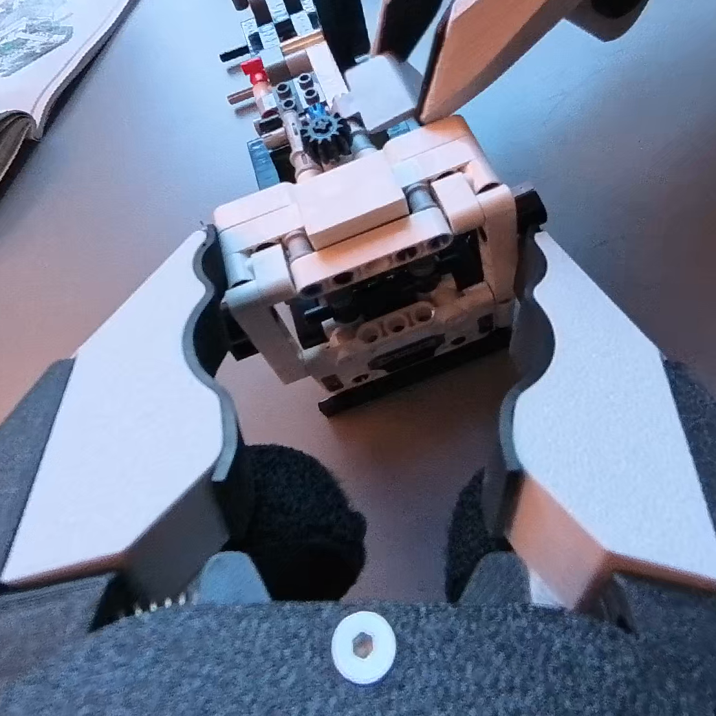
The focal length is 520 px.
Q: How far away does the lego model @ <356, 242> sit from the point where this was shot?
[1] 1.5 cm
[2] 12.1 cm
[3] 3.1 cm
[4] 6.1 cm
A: [2] 12.1 cm
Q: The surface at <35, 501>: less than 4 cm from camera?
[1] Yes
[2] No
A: [2] No
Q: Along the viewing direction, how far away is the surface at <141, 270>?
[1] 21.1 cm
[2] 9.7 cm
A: [1] 21.1 cm
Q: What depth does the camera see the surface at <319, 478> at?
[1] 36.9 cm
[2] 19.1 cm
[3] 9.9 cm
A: [3] 9.9 cm
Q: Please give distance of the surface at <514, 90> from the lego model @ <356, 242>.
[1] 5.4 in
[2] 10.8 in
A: [1] 5.4 in
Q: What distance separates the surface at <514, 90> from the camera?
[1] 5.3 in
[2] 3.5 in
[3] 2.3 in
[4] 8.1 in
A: [4] 8.1 in
